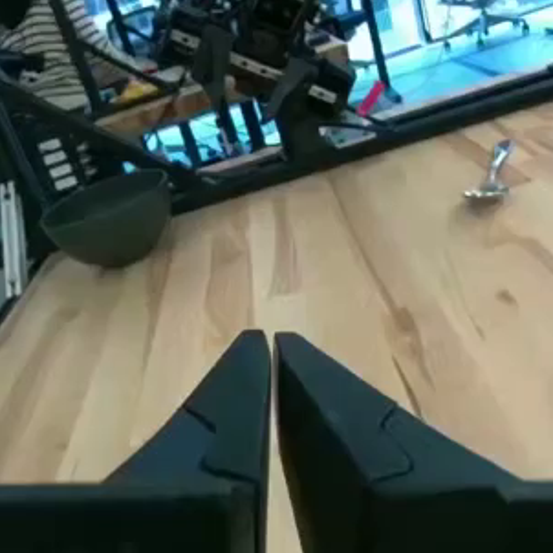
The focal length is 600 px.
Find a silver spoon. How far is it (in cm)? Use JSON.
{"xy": [489, 193], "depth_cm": 53.7}
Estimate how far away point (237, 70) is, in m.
0.587
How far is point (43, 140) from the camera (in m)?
0.785
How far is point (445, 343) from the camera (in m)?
0.376
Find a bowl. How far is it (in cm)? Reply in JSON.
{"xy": [107, 222], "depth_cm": 62.3}
